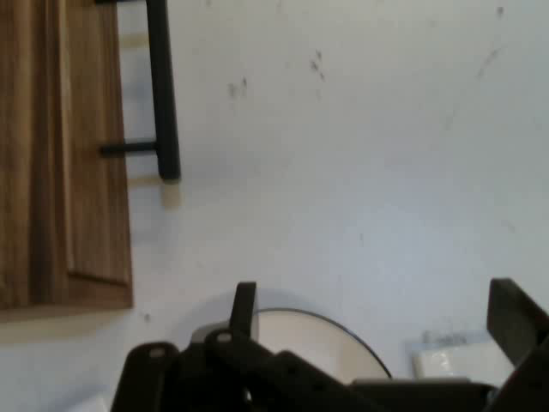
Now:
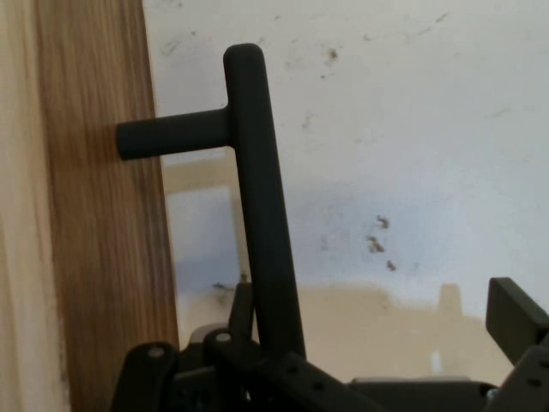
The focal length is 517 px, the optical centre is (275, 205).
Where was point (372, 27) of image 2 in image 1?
out of view
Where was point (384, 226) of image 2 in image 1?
[319, 57]
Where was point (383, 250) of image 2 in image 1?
[318, 69]
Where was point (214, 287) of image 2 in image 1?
[228, 87]
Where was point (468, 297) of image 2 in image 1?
[360, 91]
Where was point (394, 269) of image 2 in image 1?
[323, 78]
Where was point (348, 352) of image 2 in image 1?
[298, 118]
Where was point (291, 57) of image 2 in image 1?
out of view
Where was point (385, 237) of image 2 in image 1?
[319, 62]
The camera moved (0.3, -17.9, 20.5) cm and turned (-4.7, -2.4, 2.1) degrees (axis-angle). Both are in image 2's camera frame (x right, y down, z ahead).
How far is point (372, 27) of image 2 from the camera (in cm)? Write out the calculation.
Match in image 1: out of view, so can't triangulate
Depth ≈ 25.2 cm
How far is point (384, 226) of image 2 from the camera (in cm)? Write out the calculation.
Match in image 1: (319, 57)
Lens distortion: small
Without the rotation = (319, 57) rotated by (4.7, 2.4, -2.1) degrees = (336, 7)
Parallax in y = 7 − 226 = -219 px
Pixels from centre = 7 − 205 = -198 px
Depth = (focal length × move down − pixels from centre × move ahead) / parallax = (517 × (-17.9) − (-198) × 20.5) / (-219) = (-9254.3 − (-4059)) / (-219) = -5195.3 / (-219) = 23.7 cm
